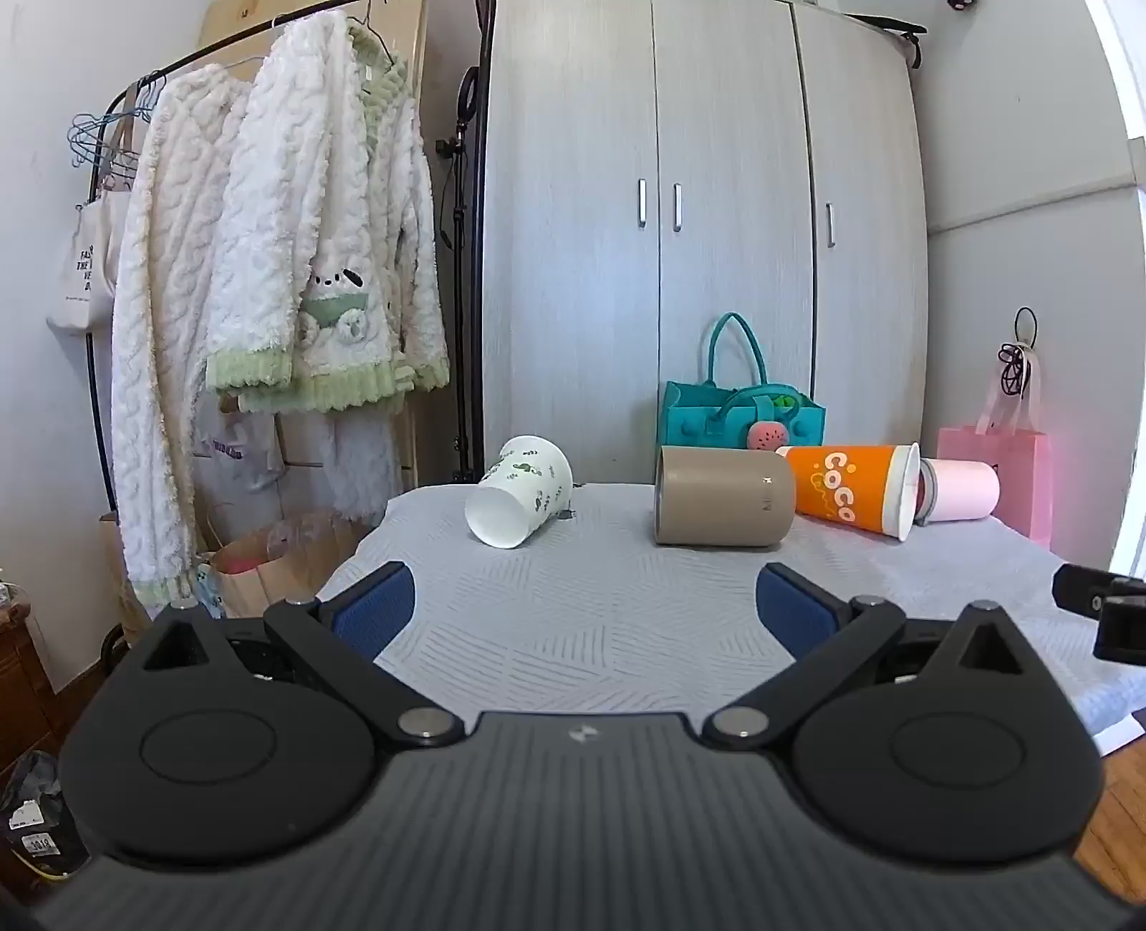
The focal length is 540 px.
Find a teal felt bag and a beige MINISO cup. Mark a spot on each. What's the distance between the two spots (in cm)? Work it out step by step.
Teal felt bag: pixel (698, 415), depth ~ 86.7 cm
Beige MINISO cup: pixel (714, 495), depth ~ 37.6 cm
Gap in the image plane ~ 13.0 cm
Depth gap = 86.7 - 37.6 = 49.1 cm
Straight-line distance = sqrt(gap in the image plane**2 + depth gap**2) = sqrt(13.0**2 + 49.1**2) = 50.8 cm
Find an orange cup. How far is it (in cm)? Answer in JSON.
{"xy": [857, 486], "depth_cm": 40.7}
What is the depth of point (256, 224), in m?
0.52
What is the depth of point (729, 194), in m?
0.99
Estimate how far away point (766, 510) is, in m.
0.37
